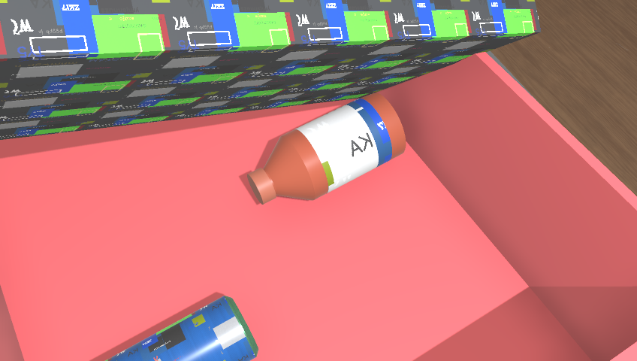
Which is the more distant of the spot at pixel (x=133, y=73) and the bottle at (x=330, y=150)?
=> Farther: the bottle at (x=330, y=150)
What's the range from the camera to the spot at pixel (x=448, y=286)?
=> Around 0.500 meters.
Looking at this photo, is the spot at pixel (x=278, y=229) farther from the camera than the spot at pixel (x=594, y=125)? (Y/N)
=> N
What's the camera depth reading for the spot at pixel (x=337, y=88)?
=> 0.452 meters or so.
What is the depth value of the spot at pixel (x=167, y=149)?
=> 0.585 meters or so.
